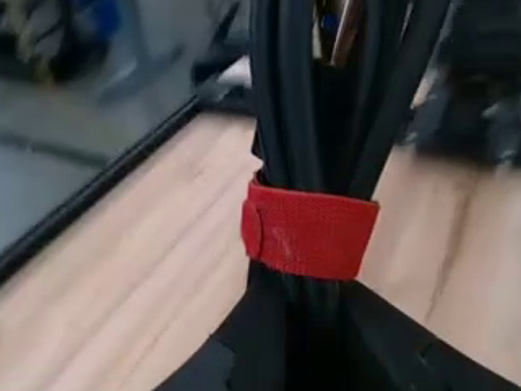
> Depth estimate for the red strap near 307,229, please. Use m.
Approx. 0.087 metres.
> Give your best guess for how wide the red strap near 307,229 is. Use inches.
Approx. 0.5 inches.
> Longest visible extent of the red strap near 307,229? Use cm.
Approx. 2.2 centimetres.
